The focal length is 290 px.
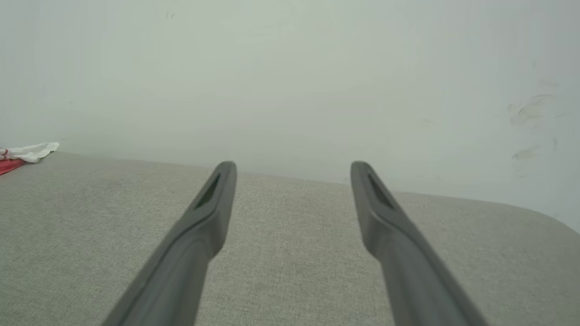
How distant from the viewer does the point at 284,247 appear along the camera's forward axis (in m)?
0.322

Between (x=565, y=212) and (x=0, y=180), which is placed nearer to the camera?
(x=0, y=180)

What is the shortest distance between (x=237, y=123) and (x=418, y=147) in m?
0.404

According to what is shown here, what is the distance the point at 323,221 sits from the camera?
0.372 m

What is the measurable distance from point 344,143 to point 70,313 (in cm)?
53.1

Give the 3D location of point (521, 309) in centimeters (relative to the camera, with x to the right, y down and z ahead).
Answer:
(21.8, 13.9, 26.5)

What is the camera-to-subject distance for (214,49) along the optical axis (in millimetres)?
599

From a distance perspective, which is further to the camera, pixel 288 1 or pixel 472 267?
pixel 288 1

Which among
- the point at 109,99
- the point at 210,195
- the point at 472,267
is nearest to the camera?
the point at 210,195

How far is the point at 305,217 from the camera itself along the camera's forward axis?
377 mm

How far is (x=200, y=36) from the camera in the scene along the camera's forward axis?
0.592m

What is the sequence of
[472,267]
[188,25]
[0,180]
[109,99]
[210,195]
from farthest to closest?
[109,99], [188,25], [0,180], [472,267], [210,195]

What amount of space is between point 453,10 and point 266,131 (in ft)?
1.414

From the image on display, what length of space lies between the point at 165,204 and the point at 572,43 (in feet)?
2.403

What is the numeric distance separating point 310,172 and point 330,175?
0.046m

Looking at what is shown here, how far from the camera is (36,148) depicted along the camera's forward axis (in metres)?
0.552

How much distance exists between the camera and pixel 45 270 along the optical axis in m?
0.278

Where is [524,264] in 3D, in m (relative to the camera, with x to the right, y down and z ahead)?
(0.265, 0.115, 0.320)

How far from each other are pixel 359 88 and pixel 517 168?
0.377 metres

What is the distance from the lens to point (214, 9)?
0.566m

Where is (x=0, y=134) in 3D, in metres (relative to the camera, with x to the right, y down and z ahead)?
(-0.857, -0.082, 0.811)

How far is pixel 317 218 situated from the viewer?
37.6 cm

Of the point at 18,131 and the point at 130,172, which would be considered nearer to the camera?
the point at 130,172
